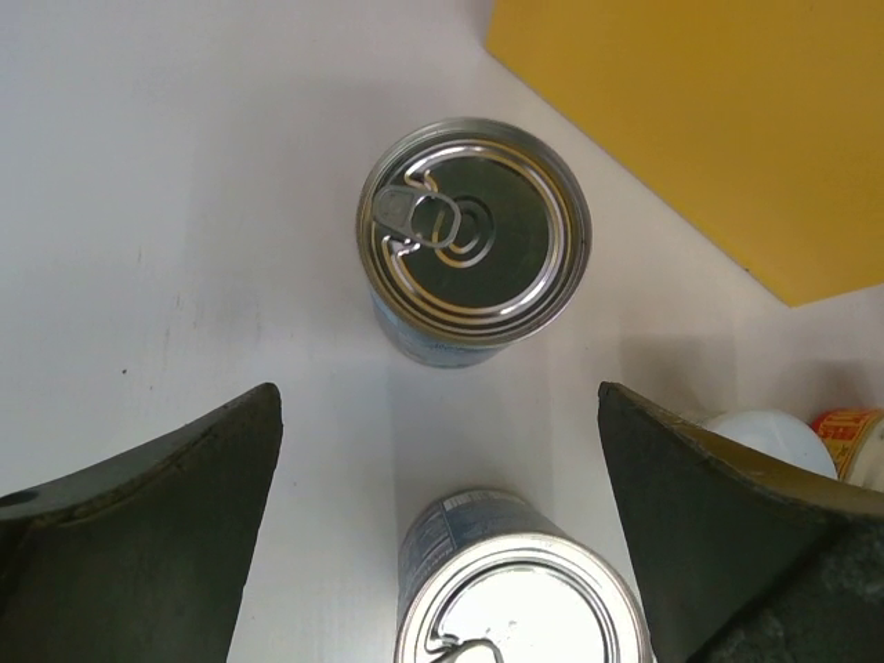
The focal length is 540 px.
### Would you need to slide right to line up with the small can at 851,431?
Yes

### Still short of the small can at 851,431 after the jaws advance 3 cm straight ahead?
Yes

